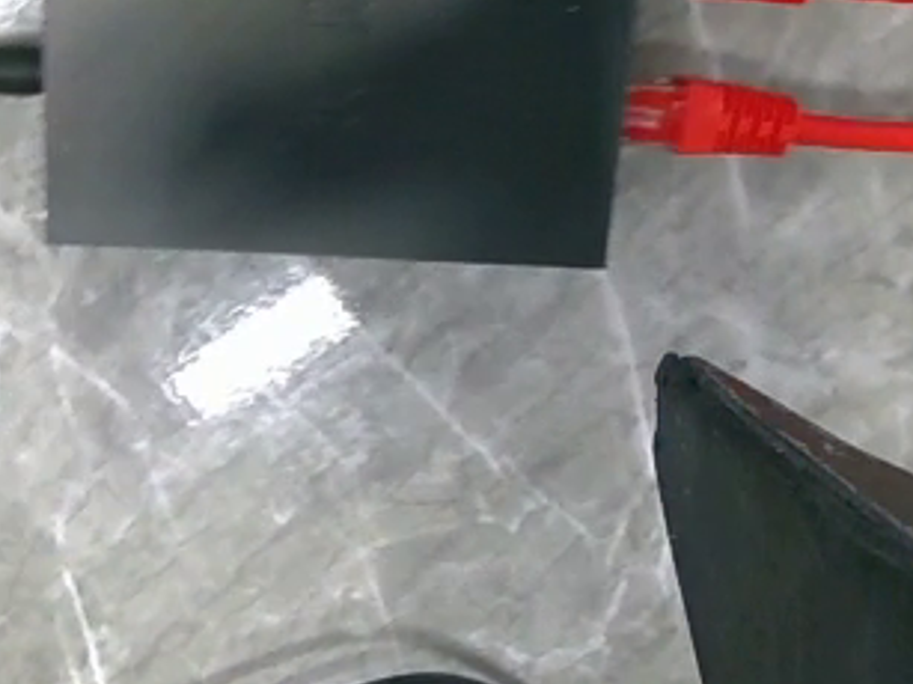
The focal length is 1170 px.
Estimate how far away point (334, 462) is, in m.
0.247
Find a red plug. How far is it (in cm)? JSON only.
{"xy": [697, 117], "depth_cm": 20.9}
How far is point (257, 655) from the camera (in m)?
0.260
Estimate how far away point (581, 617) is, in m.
0.260
